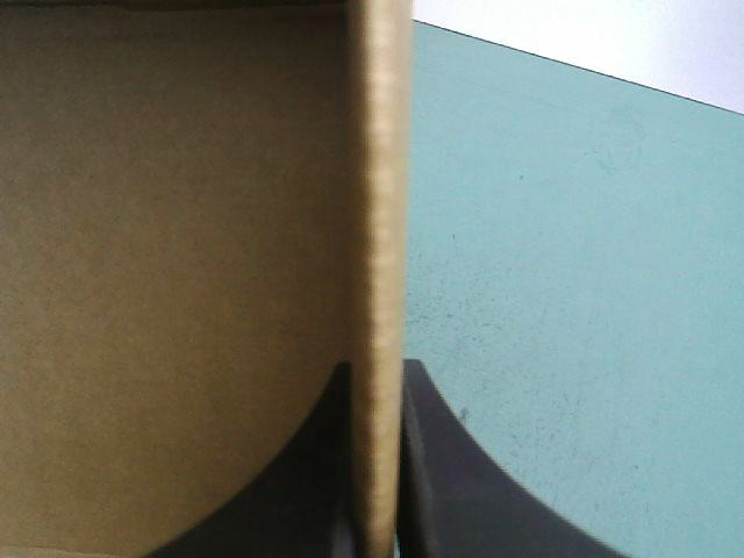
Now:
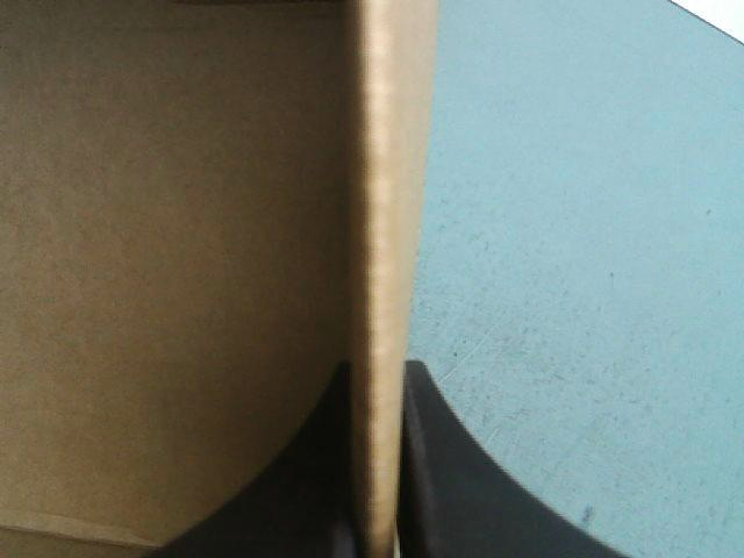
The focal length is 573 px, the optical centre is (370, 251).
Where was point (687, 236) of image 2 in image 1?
[505, 196]
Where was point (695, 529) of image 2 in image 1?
[554, 410]
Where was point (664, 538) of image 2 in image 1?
[529, 421]
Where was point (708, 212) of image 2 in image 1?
[519, 176]
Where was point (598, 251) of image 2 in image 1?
[438, 220]
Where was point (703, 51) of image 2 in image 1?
[494, 64]
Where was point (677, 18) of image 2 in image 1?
[469, 45]
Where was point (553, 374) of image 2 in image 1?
[419, 315]
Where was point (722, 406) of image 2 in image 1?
[557, 314]
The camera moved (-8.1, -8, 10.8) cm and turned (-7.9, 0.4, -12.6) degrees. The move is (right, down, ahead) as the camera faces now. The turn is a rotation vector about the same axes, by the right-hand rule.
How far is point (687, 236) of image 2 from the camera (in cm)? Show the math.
Match in image 1: (505, 196)
Lens distortion: small
Without the rotation = (505, 196) rotated by (7.9, -0.4, 12.6) degrees = (521, 147)
Shift in x = 521 - 687 = -166 px
Pixels from centre = 521 - 370 = 151 px
Depth = (focal length * move right - pixels from centre * move ahead) / shift = (573 * (-8.1) - 151 * 10.8) / (-166) = (-4641.3 - 1630.8) / (-166) = -6272.1 / (-166) = 37.8 cm
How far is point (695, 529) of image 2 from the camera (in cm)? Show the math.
Match in image 1: (554, 410)
Lens distortion: small
Without the rotation = (554, 410) rotated by (7.9, -0.4, 12.6) degrees = (515, 362)
Shift in x = 515 - 695 = -180 px
Pixels from centre = 515 - 370 = 145 px
Depth = (focal length * move right - pixels from centre * move ahead) / shift = (573 * (-8.1) - 145 * 10.8) / (-180) = (-4641.3 - 1566) / (-180) = -6207.3 / (-180) = 34.5 cm
